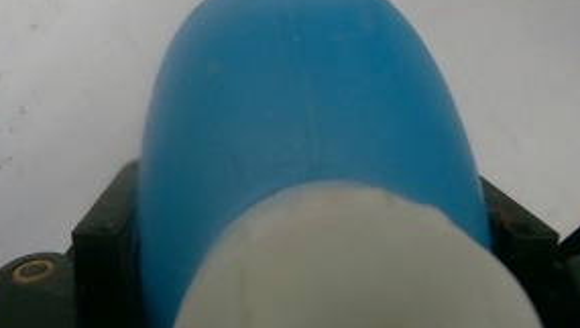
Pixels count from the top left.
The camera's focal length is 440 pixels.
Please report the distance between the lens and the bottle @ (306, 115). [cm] 7.1
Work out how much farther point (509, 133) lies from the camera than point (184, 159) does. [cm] 16.0
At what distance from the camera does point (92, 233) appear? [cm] 6.9
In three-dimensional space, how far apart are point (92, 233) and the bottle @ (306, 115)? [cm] 3.9
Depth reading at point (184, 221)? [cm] 7.1
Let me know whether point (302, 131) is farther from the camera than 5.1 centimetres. yes
